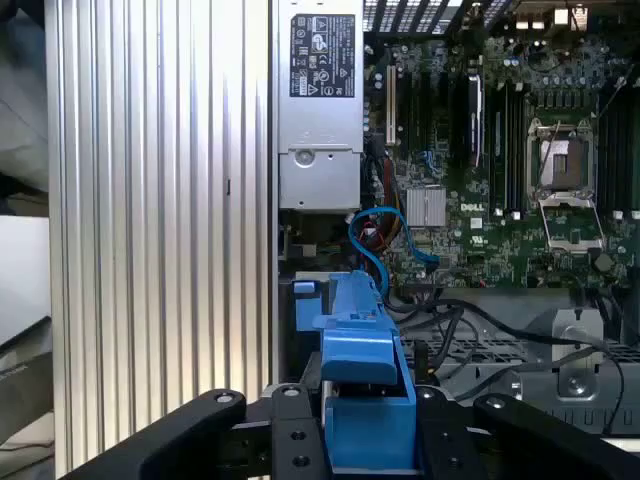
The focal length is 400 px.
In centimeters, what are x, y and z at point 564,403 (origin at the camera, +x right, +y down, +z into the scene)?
(23.6, 15.3, 37.7)

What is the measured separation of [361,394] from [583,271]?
17.63 inches

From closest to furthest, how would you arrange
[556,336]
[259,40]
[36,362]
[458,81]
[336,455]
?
[336,455], [556,336], [458,81], [259,40], [36,362]

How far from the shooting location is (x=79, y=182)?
18.56 inches

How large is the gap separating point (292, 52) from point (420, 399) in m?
0.273

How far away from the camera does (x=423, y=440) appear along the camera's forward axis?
0.095 metres

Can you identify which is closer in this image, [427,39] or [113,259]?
[427,39]

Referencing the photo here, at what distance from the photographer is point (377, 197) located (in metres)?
0.428

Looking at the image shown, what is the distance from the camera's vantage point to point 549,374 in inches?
14.87

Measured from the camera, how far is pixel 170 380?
18.74 inches

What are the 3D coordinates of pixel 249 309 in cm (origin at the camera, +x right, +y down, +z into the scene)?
(-8.4, 7.7, 47.5)

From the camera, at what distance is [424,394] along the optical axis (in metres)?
0.118

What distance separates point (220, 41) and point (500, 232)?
0.398 meters

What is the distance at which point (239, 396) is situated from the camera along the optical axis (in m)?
0.112

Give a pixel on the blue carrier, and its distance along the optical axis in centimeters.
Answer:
(365,391), 11.4 centimeters

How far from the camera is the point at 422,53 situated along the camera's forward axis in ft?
1.453

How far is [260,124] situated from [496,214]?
0.951ft

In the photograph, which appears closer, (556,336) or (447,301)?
(556,336)

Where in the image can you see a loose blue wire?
(364, 249)
